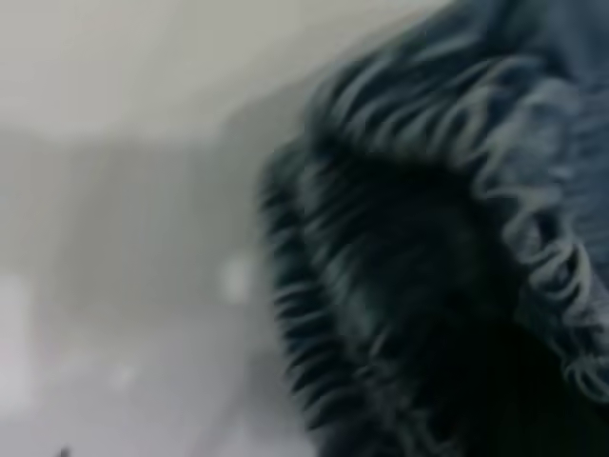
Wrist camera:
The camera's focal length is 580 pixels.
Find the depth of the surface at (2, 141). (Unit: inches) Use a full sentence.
From where the picture was taken, the surface at (2, 141) is about 5.3 inches away.
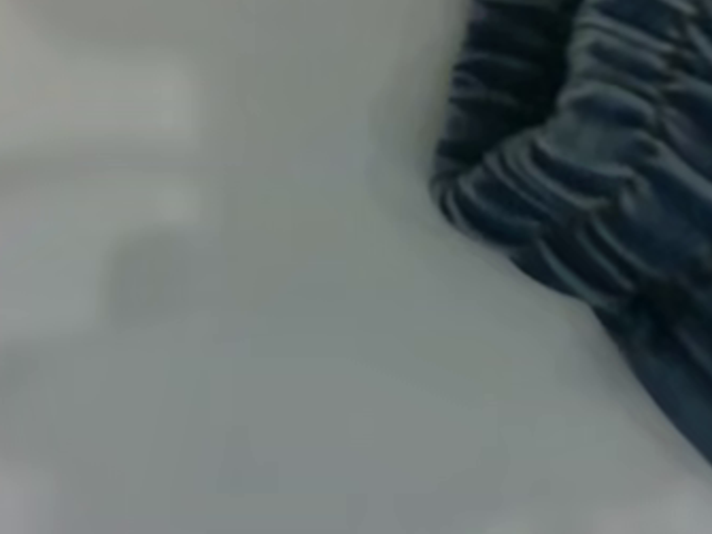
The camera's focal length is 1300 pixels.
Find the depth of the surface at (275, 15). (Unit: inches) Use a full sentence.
From where the picture was taken, the surface at (275, 15) is about 9.7 inches away.
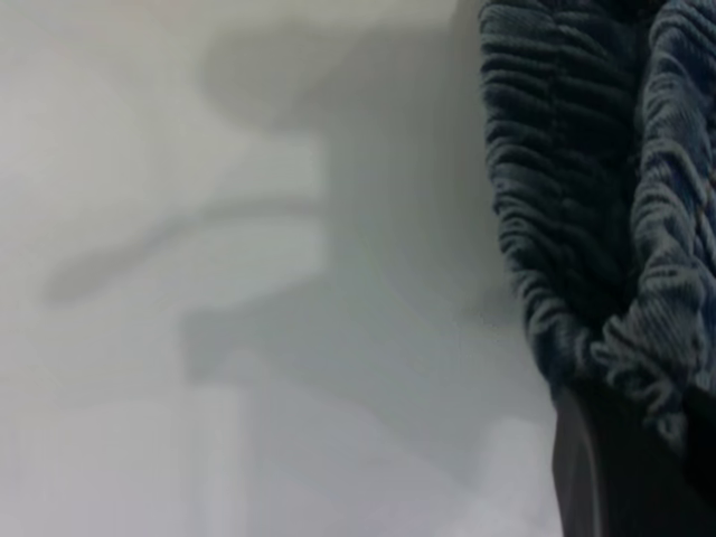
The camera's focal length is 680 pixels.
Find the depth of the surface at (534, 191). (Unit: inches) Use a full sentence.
From where the picture was taken, the surface at (534, 191) is about 6.6 inches away.
